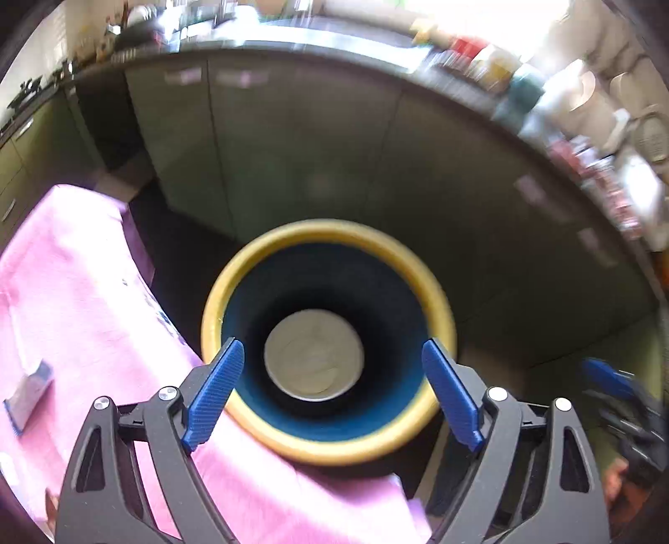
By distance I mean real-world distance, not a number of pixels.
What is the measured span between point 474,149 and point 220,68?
494mm

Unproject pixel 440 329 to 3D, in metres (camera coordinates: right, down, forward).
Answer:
(0.106, 0.054, 0.234)

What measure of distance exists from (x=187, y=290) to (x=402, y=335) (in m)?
0.803

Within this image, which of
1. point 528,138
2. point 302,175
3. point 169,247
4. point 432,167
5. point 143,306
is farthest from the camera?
point 169,247

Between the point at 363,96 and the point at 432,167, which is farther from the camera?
the point at 432,167

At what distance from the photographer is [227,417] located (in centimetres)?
16.1

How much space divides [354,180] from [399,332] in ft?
1.066

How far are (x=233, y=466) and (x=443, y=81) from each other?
521 millimetres

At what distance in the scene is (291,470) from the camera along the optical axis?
0.153 meters

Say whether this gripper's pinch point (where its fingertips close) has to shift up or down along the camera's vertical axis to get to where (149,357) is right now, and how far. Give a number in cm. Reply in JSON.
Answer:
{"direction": "down", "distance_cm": 2.4}

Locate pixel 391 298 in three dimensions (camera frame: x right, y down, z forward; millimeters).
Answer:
(69, 29, 291)

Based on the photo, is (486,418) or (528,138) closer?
(486,418)

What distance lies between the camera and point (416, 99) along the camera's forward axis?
1.001 ft

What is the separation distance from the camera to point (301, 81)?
1.136ft

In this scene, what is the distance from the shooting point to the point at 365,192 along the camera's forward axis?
0.502 m

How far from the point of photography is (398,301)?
0.928 ft

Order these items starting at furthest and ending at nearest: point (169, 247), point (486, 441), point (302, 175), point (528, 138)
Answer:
point (169, 247), point (302, 175), point (528, 138), point (486, 441)

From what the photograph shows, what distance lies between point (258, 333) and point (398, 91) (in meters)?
0.401

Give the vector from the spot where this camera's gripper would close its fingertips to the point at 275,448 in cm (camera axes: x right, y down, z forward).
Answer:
(-4.3, 10.0, 3.1)

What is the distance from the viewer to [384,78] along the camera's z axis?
296 millimetres

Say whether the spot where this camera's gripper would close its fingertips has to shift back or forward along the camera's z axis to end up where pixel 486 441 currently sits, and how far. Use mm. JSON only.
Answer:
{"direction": "back", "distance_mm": 78}

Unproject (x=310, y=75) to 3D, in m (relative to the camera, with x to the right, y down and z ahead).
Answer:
(-0.036, -0.328, 0.331)

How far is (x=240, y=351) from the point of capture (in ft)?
0.374

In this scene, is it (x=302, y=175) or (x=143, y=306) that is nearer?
(x=143, y=306)

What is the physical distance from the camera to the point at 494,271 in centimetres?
51.2

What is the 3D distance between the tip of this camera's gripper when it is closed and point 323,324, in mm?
239
